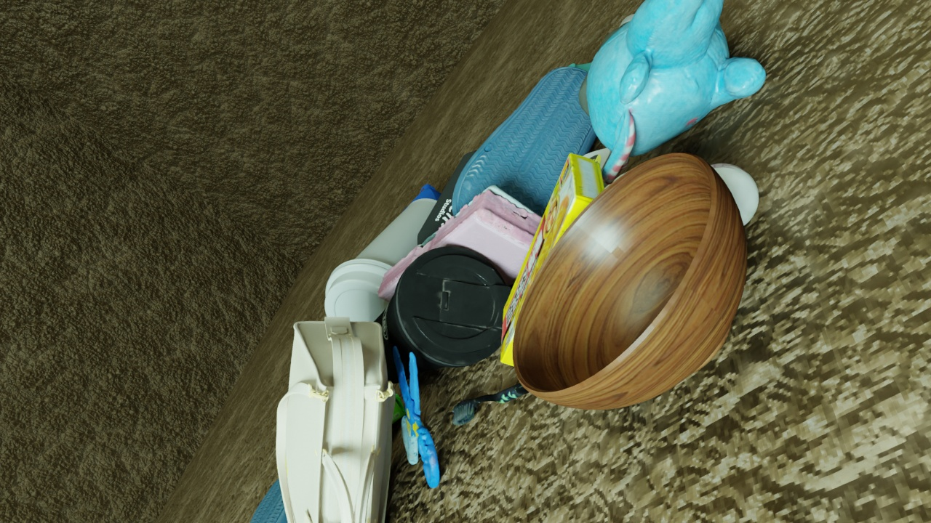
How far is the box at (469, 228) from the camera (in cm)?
66.6
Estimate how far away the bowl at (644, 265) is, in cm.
35.6
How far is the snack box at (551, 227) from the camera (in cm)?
49.8
